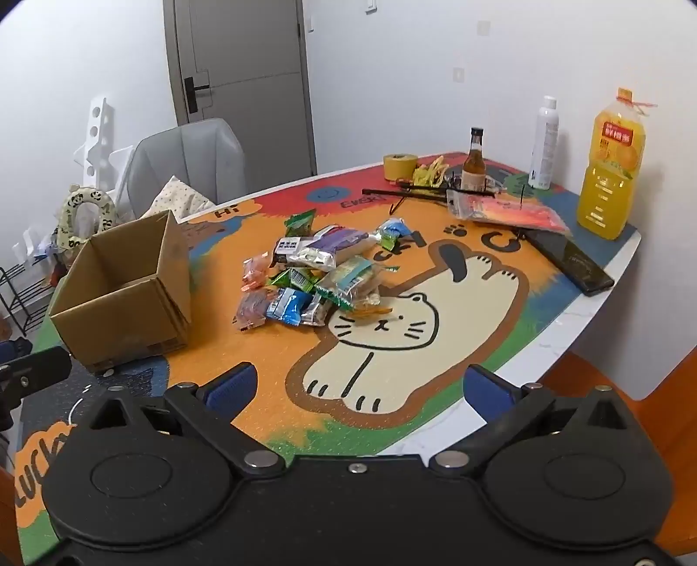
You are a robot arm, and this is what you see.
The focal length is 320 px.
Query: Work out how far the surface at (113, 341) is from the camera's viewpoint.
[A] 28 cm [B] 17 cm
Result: [A]
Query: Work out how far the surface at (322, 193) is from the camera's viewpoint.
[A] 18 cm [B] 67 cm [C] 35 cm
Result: [B]
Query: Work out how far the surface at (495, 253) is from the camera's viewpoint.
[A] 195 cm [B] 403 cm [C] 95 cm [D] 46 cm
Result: [D]
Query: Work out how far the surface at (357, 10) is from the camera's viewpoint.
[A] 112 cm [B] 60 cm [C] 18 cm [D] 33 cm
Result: [A]
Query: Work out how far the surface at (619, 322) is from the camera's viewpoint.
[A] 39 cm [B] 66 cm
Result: [B]
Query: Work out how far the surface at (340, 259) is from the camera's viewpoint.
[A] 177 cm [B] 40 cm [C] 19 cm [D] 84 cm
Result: [B]
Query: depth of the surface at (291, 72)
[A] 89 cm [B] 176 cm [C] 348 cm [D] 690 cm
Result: [B]
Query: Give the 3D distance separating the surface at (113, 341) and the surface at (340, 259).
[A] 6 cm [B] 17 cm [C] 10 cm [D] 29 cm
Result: [D]
